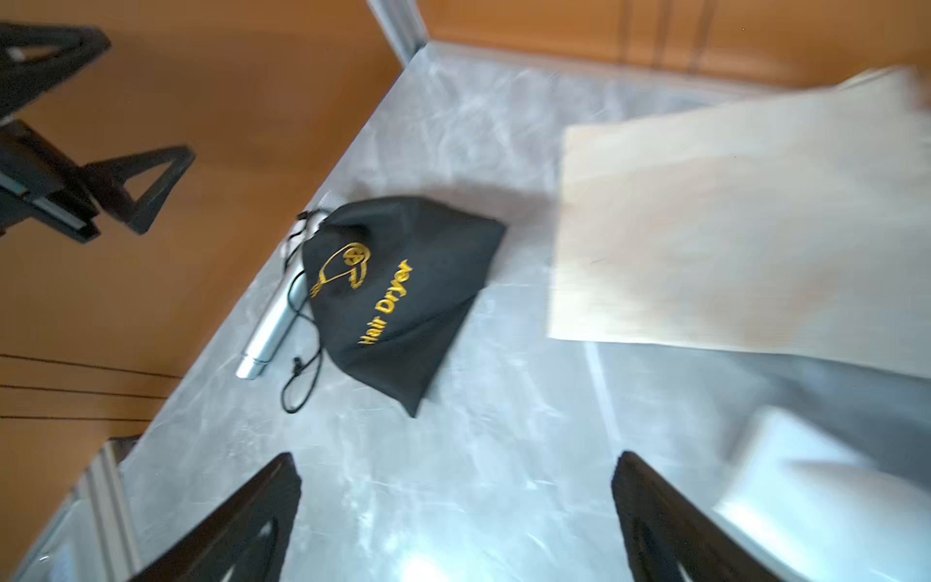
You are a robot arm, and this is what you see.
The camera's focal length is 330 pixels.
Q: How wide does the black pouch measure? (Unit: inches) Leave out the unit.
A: 7.1
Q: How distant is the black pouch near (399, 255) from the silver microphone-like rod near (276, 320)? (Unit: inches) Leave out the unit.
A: 8.0
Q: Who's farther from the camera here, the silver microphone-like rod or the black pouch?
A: silver microphone-like rod
